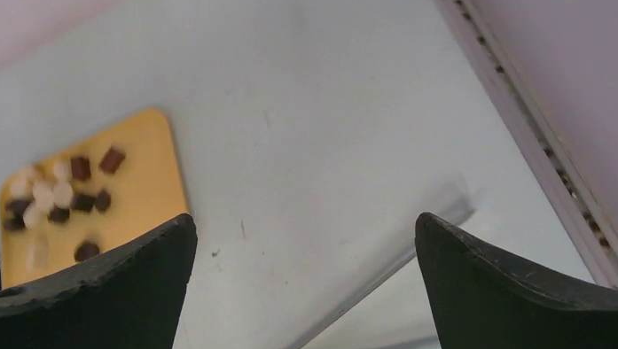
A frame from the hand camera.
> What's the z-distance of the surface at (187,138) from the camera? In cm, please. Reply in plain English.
That's 51.5cm.
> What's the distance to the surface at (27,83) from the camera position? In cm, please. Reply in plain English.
It's 63.4cm away.
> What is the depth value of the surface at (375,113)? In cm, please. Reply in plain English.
Depth: 44.9cm.
